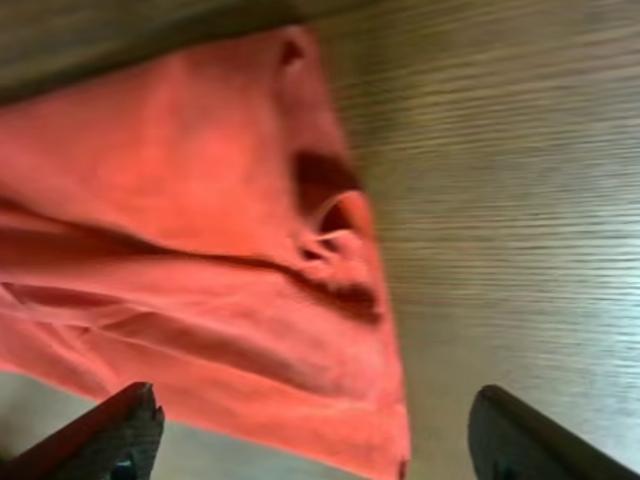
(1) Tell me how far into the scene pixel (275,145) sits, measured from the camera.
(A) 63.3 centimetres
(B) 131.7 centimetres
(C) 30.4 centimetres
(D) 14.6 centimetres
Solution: (D) 14.6 centimetres
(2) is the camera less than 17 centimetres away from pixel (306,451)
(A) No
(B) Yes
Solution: (A) No
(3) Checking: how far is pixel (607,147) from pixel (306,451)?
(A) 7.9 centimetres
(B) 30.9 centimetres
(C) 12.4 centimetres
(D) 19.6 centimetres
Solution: (D) 19.6 centimetres
